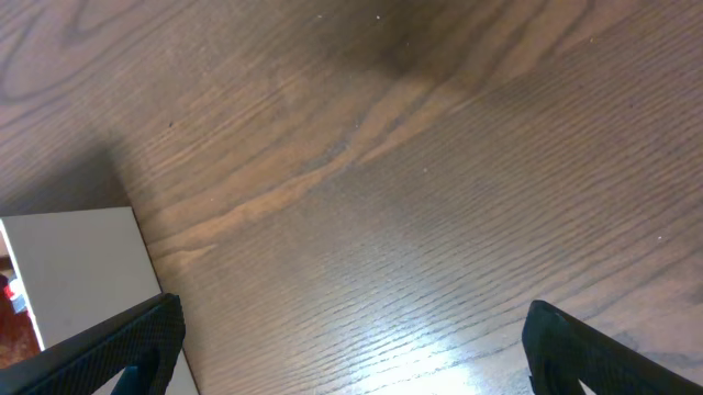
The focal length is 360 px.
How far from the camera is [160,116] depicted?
31.2 cm

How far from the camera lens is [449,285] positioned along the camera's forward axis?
0.256m

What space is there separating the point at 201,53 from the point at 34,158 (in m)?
0.210

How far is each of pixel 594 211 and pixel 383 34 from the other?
7.45 inches

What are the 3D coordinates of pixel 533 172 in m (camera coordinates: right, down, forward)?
(0.125, -0.016, 0.240)

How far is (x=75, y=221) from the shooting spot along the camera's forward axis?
0.874ft

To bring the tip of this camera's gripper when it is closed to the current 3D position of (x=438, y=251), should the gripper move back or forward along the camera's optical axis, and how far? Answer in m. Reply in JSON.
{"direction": "forward", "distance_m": 0.162}

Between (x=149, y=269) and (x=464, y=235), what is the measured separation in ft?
0.874

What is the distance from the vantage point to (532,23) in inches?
9.34

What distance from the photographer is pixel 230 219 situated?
29.8 cm

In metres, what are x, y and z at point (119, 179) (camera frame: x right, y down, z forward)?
(-0.210, -0.015, 0.325)

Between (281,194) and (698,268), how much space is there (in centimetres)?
28.1

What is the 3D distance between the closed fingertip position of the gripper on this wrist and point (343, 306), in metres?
0.188

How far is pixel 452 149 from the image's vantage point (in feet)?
0.828

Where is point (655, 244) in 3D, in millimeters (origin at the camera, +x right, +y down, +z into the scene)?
(194, 31, 223)

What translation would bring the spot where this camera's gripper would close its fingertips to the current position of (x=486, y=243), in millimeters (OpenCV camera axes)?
(96, -2, 154)

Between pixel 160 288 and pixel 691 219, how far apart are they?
0.398 metres

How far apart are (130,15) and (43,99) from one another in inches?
4.93

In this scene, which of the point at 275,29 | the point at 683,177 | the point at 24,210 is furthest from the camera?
the point at 24,210

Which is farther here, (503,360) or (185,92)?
(185,92)

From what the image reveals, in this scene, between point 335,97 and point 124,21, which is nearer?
point 335,97

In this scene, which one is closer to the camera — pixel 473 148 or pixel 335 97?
pixel 473 148

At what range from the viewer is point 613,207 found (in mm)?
229

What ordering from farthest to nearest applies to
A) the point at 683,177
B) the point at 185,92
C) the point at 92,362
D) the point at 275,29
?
the point at 185,92 > the point at 275,29 > the point at 683,177 > the point at 92,362

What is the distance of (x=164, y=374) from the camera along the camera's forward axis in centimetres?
8.8

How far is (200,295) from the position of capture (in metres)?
0.307

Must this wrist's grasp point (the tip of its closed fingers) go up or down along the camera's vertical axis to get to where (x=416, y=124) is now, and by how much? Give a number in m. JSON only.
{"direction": "up", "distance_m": 0.087}
